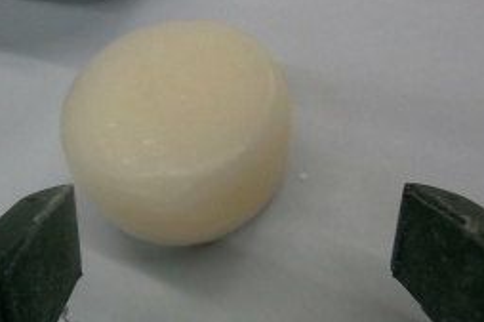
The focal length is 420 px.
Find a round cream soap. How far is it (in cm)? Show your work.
Location: (178, 113)
Opposite edges: (61, 133), (288, 133)
Size in the image = 288 - 61 = 227 px
Real size: about 6.2 cm
Distance from the camera = focal length * real size / size in the image = 420 * 6.2 / 227 = 11.5 cm
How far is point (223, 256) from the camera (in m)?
0.123
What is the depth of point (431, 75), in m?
0.140
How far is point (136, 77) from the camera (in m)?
0.116
